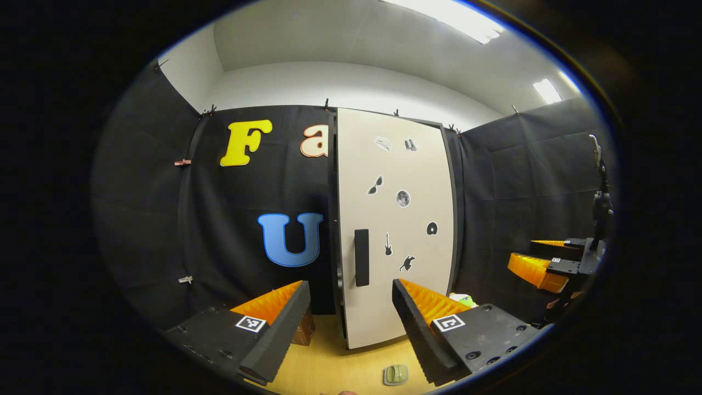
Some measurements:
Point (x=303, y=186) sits 35.4 in from the camera.
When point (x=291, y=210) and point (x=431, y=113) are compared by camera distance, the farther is point (x=431, y=113).
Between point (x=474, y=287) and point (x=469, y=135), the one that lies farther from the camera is point (x=469, y=135).
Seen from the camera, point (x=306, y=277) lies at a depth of 33.3 in.
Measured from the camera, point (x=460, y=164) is 40.7 in away.
